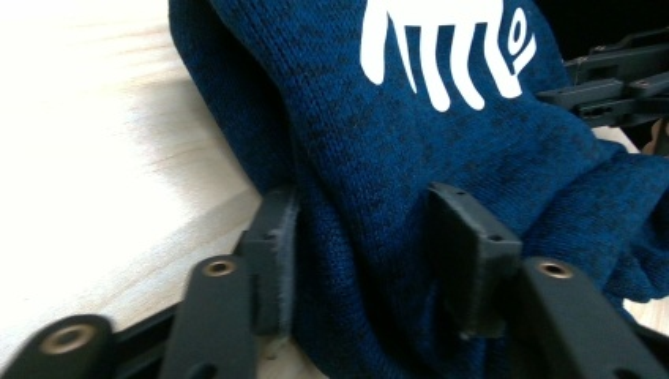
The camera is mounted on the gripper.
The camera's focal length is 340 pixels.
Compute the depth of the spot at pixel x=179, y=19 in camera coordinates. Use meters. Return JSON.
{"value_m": 0.084}
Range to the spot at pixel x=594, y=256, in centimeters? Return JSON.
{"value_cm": 9.6}
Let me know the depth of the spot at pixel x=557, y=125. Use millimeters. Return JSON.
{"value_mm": 138}
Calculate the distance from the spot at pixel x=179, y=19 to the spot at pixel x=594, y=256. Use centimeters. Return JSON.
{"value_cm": 12.8}
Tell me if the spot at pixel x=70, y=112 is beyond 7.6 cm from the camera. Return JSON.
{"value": true}
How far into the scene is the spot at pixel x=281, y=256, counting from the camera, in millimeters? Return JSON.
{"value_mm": 68}
